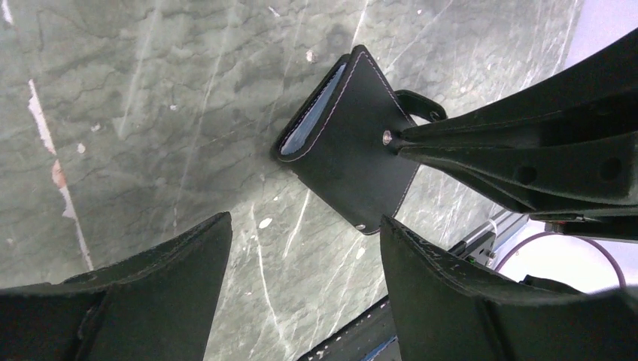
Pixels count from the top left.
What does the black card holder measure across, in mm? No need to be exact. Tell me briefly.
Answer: The width across the black card holder works out to 71 millimetres.
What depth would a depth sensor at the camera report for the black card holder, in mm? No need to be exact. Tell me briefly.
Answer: The distance from the camera to the black card holder is 166 millimetres.
